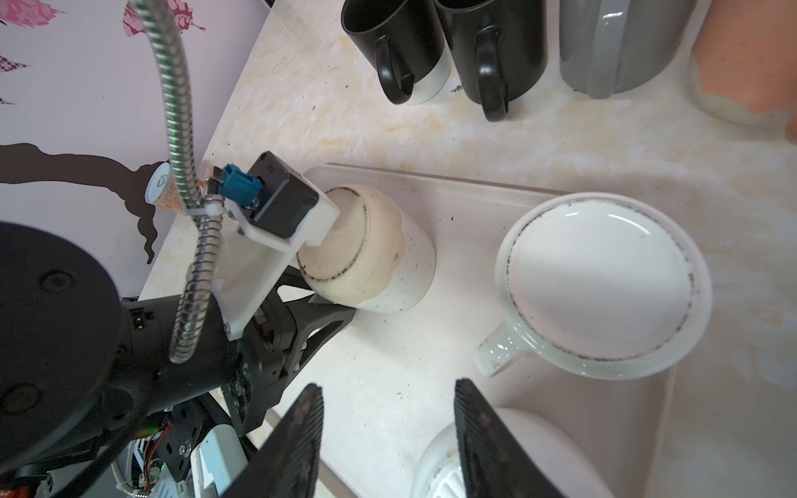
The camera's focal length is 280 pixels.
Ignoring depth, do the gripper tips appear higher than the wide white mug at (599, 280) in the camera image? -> no
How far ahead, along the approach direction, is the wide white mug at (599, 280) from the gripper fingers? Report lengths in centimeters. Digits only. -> 4.1
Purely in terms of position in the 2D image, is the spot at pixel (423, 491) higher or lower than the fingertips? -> lower
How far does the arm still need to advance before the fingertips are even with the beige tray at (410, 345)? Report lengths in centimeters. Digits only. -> 11.5
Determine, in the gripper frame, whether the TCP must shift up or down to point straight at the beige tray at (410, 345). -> down
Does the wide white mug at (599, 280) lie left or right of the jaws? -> right
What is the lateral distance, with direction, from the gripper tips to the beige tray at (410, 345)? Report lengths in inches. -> 0.9 right
